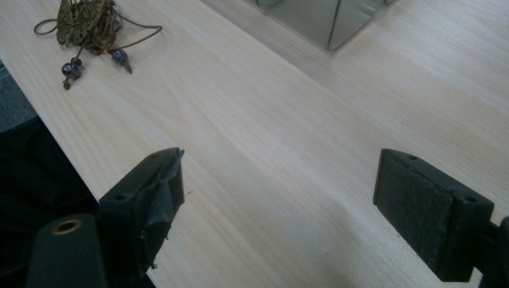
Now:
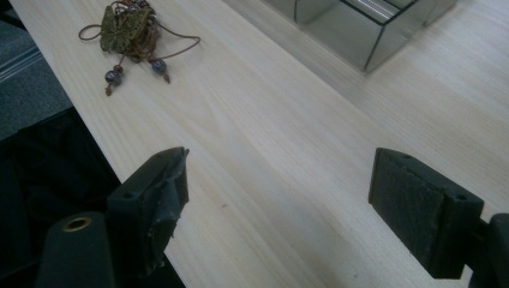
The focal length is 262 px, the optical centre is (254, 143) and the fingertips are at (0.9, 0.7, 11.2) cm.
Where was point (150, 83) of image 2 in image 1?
[111, 74]
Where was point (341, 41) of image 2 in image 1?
[304, 22]
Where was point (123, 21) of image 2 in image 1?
[80, 11]
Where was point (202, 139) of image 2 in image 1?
[166, 127]
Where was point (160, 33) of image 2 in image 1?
[120, 23]
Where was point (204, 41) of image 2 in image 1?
[167, 30]
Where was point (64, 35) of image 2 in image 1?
[18, 31]
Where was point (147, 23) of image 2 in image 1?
[104, 13]
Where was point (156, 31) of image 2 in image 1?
[115, 21]
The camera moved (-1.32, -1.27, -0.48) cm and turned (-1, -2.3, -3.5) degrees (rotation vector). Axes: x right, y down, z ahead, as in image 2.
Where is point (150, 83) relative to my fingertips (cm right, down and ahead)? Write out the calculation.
In image 1: (111, 74)
Lens distortion: small
Corrected for the turn = (111, 74) rotated by (1, 2.3, 3.5) degrees = (128, 62)
Shift in x = 128 - 150 = -22 px
Pixels from centre = 128 - 254 = -126 px
Depth = (focal length * move right - pixels from centre * move ahead) / shift = (262 * (-1.32) - (-126) * (-0.48)) / (-22) = (-345.84 - 60.48) / (-22) = -406.32 / (-22) = 18.5 cm
Right of the camera = (x - centre x) * depth / focal length = (150 - 254) * 18.5 / 262 = -7.3 cm
Down from the camera = (y - centre y) * depth / focal length = (83 - 143) * 18.5 / 262 = -4.2 cm
From the fingertips = (right, down, depth) - fingertips = (-7.3, -4.2, 18.5) - (0.9, 0.7, 11.2) = (-8.2, -4.9, 7.3) cm
Is that point where the fingertips would close? no
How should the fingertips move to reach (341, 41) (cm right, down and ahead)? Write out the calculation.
In image 1: (304, 22)
Lens distortion: small
Corrected for the turn = (304, 22) rotated by (1, 2.3, 3.5) degrees = (323, 19)
Shift in y = 19 - 41 = -22 px
Pixels from centre = 19 - 143 = -124 px
Depth = (focal length * move down - pixels from centre * move ahead) / shift = (262 * (-1.27) - (-124) * (-0.48)) / (-22) = (-332.74 - 59.52) / (-22) = -392.26 / (-22) = 17.8 cm
Right of the camera = (x - centre x) * depth / focal length = (341 - 254) * 17.8 / 262 = 5.9 cm
Down from the camera = (y - centre y) * depth / focal length = (41 - 143) * 17.8 / 262 = -6.9 cm
From the fingertips = (right, down, depth) - fingertips = (5.9, -6.9, 17.8) - (0.9, 0.7, 11.2) = (5.0, -7.6, 6.6) cm
Is that point where the fingertips would close? no
